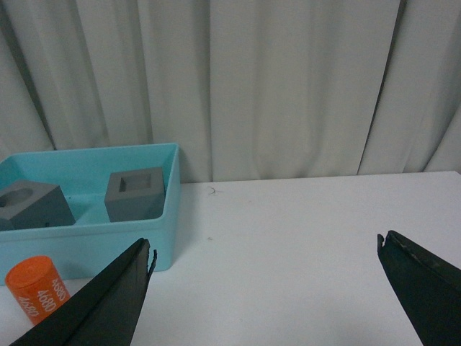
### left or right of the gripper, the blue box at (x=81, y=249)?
Pretty sure it's left.

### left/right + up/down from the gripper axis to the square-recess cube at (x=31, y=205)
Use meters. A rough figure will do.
The gripper should go 0.31 meters left and 0.18 meters down.

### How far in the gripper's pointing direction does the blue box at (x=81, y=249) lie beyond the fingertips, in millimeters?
The blue box at (x=81, y=249): 197 millimeters.

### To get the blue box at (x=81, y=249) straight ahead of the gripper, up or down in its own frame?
In the end effector's frame, pointing straight at the blue box at (x=81, y=249) requires the gripper to move down.

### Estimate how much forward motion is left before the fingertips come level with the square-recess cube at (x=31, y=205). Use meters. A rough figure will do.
Approx. 0.27 meters.

